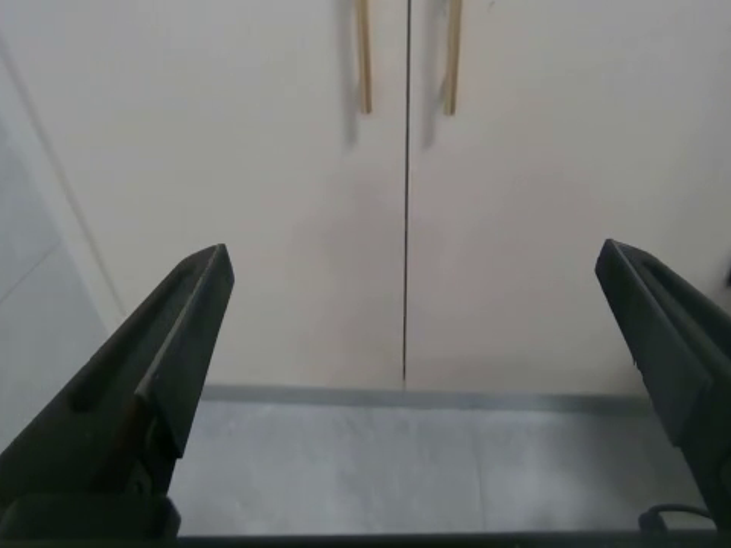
What distance separates pixel x=230, y=140 from the camera? Answer in millimeters. A rough figure will do. Don't use digits.
five hundred forty-eight millimetres
What depth does the camera see the double cabinet doors at x=405, y=183 at? Answer in millimeters. A rough figure will do. Don't use digits.
five hundred sixty-five millimetres
For pixel x=439, y=487 and pixel x=133, y=152, whose distance to the camera is larger?
pixel x=439, y=487
